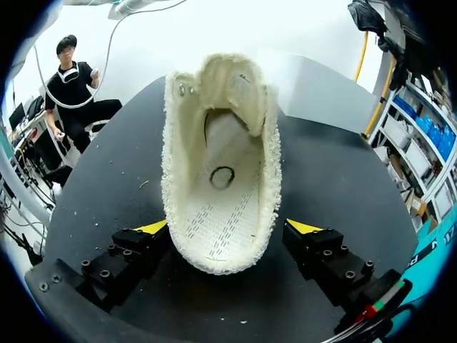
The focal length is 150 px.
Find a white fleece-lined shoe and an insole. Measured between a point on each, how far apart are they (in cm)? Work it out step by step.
White fleece-lined shoe: pixel (221, 153), depth ≈ 17.1 cm
Insole: pixel (223, 204), depth ≈ 12.6 cm
Difference in the image plane ≈ 4.7 cm
Depth difference = 17.1 - 12.6 = 4.5 cm
Total distance = √(difference in the image plane² + depth difference²) = √(4.7² + 4.5²) = 6.5 cm
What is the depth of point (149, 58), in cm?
92.5
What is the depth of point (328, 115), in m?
0.29
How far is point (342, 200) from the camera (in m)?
0.16
